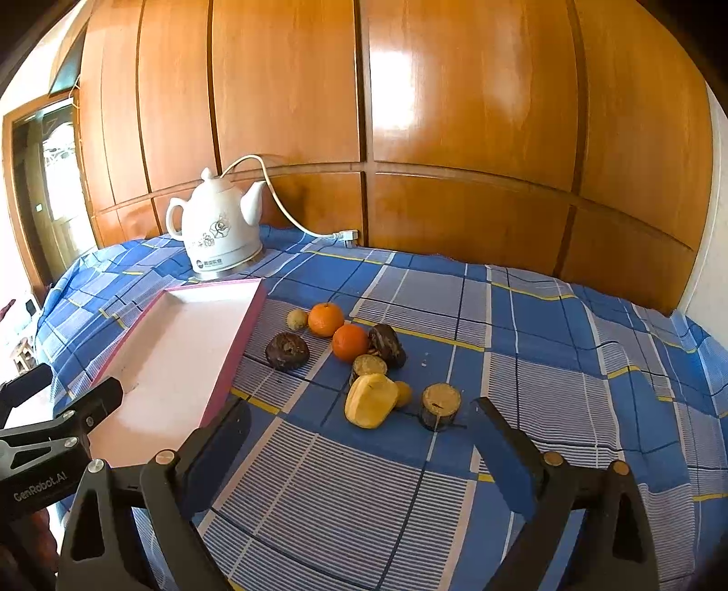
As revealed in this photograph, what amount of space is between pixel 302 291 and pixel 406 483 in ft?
0.970

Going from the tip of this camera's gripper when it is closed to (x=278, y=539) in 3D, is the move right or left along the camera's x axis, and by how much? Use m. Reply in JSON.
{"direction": "left", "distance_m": 0.057}

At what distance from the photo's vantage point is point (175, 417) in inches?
8.72

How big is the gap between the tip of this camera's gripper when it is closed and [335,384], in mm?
145

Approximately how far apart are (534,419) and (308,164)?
1.840ft

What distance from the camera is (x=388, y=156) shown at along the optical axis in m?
0.436

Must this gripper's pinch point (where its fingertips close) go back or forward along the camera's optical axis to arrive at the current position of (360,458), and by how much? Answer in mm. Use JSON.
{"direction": "forward", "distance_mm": 75}

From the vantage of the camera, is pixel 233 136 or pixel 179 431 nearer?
pixel 179 431

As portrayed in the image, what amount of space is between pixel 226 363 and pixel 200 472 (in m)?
0.200

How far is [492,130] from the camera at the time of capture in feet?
1.125

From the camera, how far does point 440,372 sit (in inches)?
11.00

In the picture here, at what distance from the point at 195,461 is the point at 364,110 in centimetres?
53.7

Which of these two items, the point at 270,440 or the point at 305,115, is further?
the point at 305,115

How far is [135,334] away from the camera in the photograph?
0.303 m

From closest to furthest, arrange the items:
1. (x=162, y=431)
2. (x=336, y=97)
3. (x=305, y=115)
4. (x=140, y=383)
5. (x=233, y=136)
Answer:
(x=162, y=431) → (x=140, y=383) → (x=336, y=97) → (x=305, y=115) → (x=233, y=136)

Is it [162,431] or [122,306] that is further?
[122,306]

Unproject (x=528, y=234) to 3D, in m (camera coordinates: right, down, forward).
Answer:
(0.307, -0.150, 0.422)

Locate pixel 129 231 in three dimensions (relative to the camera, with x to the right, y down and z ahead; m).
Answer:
(-0.965, -0.365, 0.843)

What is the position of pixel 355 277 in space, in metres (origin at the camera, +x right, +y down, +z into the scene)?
(-0.004, -0.064, 0.436)

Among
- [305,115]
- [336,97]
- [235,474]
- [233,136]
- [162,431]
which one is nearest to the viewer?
[235,474]

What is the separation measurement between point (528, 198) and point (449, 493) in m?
0.460

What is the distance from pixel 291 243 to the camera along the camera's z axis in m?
0.564

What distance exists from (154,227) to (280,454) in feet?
3.224

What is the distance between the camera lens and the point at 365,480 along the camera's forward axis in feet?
0.617

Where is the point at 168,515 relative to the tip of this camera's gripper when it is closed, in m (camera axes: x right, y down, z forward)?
(-0.047, 0.011, -0.087)

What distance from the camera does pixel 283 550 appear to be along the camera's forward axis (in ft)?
0.450

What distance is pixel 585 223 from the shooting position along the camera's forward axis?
359 millimetres
